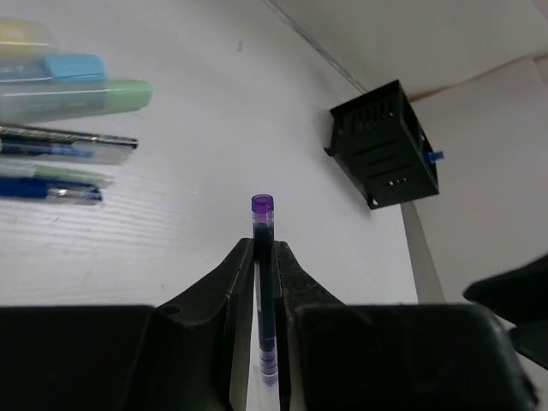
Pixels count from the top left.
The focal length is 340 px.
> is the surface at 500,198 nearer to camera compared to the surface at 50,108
no
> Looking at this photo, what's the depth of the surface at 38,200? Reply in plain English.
21.4 cm, roughly.
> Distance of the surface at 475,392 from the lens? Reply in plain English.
Around 2.9 cm.
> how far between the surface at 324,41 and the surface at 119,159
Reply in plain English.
~56.3 cm
